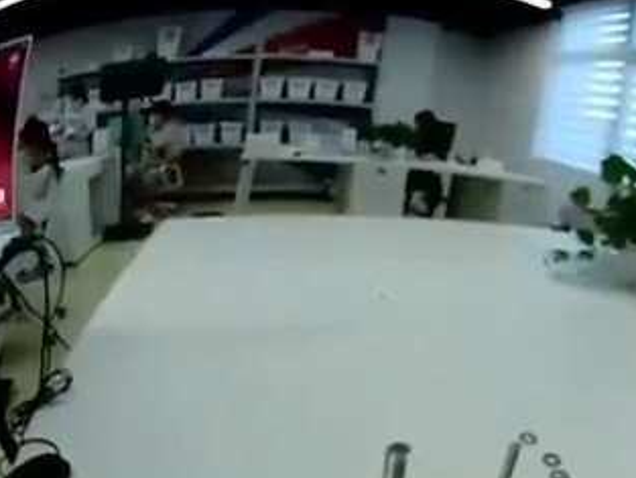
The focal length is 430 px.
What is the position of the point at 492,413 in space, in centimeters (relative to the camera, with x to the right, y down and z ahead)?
(19.2, 19.2, 42.2)

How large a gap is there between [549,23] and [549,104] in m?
1.130

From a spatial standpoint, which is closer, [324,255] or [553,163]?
[324,255]

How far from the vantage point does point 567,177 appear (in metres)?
3.533

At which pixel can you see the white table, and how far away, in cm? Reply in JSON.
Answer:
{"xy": [299, 356], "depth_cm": 53.7}

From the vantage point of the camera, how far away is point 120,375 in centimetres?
48.6

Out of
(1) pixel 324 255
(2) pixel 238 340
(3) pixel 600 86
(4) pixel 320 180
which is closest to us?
(2) pixel 238 340

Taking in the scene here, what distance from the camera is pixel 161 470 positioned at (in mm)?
340

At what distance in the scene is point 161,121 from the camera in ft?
17.940

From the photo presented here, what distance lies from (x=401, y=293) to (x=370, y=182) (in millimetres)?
2738

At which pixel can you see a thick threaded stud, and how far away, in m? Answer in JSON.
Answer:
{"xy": [395, 474], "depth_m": 0.288}

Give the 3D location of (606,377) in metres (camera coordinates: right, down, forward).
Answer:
(0.407, 0.183, 0.488)

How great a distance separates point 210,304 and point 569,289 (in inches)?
28.94

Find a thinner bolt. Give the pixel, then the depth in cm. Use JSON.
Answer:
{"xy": [513, 462], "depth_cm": 29.7}

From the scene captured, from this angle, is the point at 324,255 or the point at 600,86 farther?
the point at 600,86

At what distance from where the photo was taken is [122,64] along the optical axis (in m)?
3.752

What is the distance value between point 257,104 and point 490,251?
5.152 m

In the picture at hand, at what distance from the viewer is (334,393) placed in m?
0.463

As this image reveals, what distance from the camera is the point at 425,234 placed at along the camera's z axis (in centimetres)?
116.0

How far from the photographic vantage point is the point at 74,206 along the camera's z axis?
3357 millimetres
